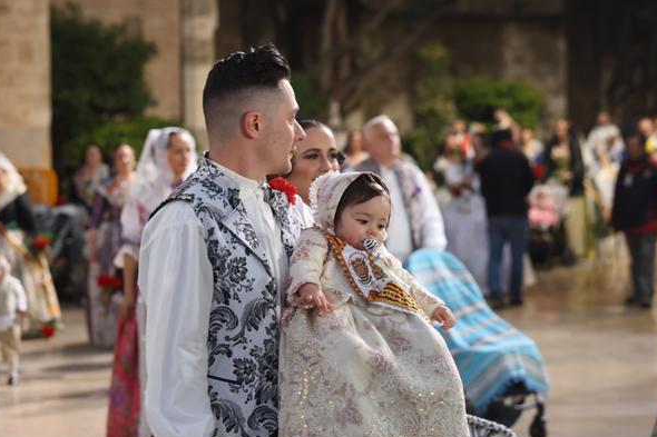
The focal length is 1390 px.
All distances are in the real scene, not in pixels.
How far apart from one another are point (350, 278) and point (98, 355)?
27.6ft

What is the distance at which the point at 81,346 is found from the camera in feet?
40.4

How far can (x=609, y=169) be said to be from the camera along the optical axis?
70.2ft

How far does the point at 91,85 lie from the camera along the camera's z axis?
1798 cm

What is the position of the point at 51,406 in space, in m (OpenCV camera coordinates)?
(-1.85, 1.26, 9.32)

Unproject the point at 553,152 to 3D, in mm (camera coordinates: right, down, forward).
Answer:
(3324, -968, 20571)

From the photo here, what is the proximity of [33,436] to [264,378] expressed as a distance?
17.3ft

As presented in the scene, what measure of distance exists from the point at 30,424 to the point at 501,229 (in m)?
7.53

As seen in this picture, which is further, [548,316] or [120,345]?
[548,316]

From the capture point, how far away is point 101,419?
8868 millimetres

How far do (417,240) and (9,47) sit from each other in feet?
27.8

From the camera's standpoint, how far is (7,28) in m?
15.4

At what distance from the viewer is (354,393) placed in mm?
3371

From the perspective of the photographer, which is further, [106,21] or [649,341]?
[106,21]

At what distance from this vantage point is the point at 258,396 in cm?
336

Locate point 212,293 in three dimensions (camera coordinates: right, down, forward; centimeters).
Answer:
(-28, 18, 333)

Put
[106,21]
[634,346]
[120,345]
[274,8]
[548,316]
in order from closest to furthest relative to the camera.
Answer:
[120,345] < [634,346] < [548,316] < [106,21] < [274,8]

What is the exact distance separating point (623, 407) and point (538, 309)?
5595mm

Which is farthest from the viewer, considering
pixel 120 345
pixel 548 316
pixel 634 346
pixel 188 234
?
pixel 548 316

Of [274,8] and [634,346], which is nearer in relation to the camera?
[634,346]

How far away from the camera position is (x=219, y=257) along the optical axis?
3.34 m

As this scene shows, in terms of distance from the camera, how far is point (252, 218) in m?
3.50

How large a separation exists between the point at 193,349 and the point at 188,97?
17.4m
